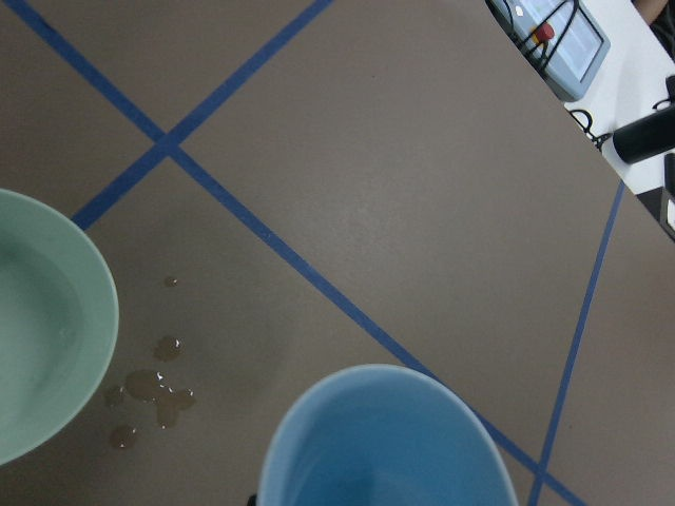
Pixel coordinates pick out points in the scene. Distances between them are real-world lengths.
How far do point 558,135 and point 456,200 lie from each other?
19.7 cm

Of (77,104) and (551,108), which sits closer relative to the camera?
(77,104)

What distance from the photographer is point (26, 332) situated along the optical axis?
0.810ft

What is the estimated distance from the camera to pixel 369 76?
1.390 feet

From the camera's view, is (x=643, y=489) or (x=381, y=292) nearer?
(x=381, y=292)

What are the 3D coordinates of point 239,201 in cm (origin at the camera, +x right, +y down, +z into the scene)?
(-6.6, -3.3, 33.0)

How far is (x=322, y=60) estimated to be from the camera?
40.2cm

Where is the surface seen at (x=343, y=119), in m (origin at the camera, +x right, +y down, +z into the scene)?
(0.005, -0.107, 0.395)

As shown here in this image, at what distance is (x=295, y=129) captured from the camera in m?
0.370

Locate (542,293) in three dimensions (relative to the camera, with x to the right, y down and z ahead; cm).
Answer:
(19.1, 4.0, 45.3)

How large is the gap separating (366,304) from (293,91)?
17.4 centimetres

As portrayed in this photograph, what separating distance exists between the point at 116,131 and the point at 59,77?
0.147 ft

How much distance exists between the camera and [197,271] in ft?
0.993

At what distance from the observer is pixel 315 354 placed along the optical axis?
32.5 cm

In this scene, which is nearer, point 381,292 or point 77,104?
point 77,104

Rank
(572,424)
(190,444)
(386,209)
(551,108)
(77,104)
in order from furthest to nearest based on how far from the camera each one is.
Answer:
(551,108)
(572,424)
(386,209)
(77,104)
(190,444)

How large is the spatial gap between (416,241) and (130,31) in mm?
256

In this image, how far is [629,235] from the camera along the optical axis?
55.5cm

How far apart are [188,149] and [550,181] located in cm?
37.2

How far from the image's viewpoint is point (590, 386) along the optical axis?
44.9 cm

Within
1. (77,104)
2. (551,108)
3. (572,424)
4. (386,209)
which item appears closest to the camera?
(77,104)

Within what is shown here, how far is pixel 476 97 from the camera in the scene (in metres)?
0.489

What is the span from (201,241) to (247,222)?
0.034 m
